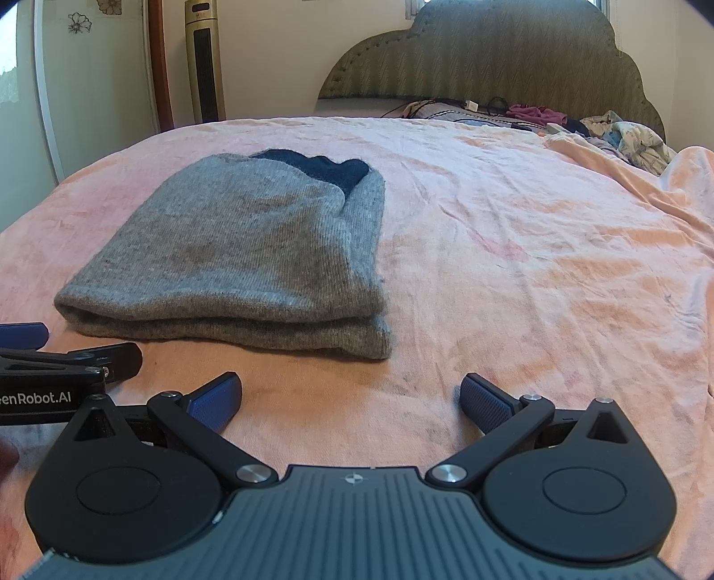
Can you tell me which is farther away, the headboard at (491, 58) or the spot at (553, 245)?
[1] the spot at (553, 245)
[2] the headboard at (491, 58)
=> [2] the headboard at (491, 58)
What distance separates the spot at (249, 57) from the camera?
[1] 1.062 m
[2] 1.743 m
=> [1] 1.062 m
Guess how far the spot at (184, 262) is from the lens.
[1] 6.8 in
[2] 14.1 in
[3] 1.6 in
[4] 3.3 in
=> [1] 6.8 in
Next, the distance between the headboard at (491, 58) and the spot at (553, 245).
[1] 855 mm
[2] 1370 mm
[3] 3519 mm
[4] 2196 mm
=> [2] 1370 mm
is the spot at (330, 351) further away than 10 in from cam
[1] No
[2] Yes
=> [1] No
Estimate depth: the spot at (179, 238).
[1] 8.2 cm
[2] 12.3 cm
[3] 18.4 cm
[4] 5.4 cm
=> [3] 18.4 cm
